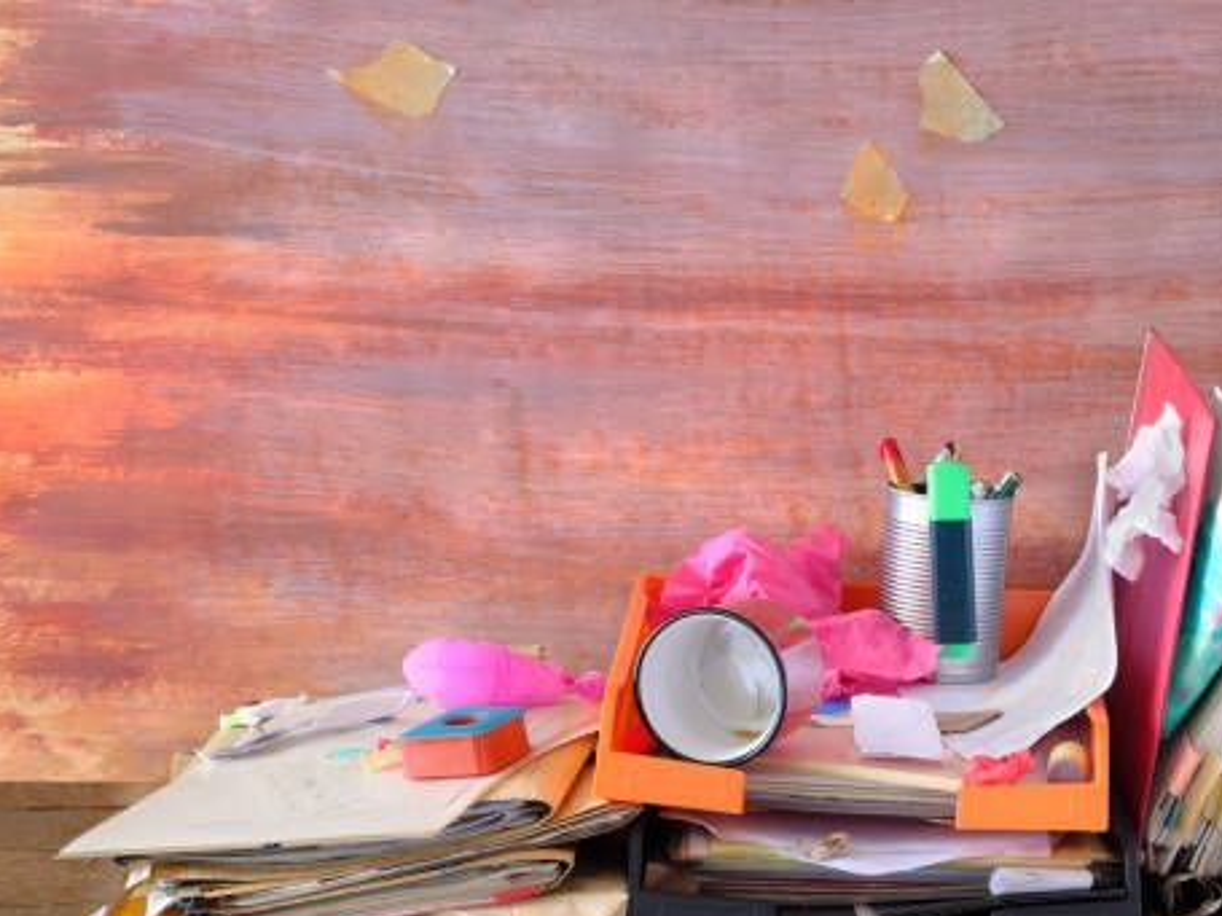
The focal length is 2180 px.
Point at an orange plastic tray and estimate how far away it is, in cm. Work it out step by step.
Pixel: (729, 785)
Opposite edges: (600, 721), (1105, 769)
Span in the image = √((1105 - 600)² + (769 - 721)²) = 507 px
Physical span ≈ 25.2 cm
Distance from the camera = focal length × physical span / span in the image = 2180 × 25.2 / 507 = 108.4 cm
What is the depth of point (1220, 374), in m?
1.344
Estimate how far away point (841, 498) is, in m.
1.356
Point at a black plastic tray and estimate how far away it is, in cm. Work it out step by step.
Pixel: (1000, 914)
Opposite edges: (629, 909), (1140, 909)
Span in the image = 1140 - 629 = 511 px
Physical span ≈ 25.7 cm
Distance from the camera = focal length × physical span / span in the image = 2180 × 25.7 / 511 = 109.6 cm
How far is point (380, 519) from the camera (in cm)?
134.9
